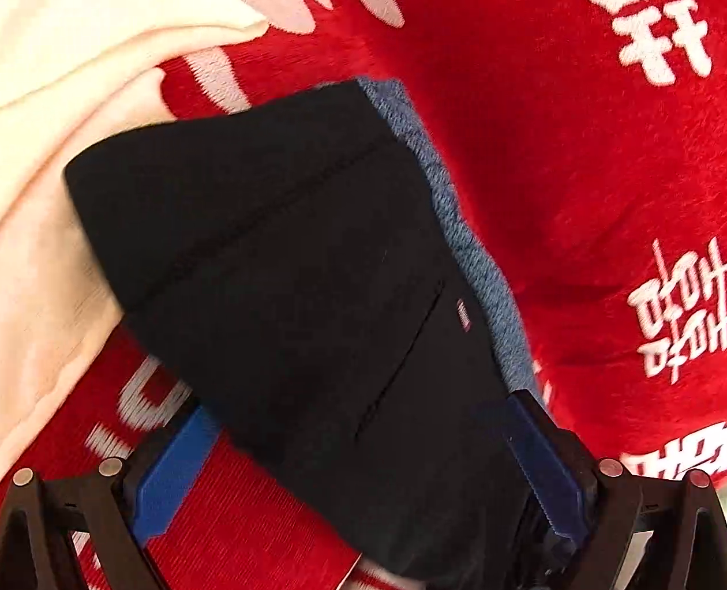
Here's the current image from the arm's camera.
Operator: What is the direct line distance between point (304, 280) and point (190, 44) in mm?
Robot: 110
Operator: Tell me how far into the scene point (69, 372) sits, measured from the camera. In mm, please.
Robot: 70
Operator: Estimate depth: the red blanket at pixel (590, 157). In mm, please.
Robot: 218
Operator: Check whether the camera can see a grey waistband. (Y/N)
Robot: Y
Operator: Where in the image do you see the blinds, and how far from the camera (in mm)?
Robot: no blinds visible
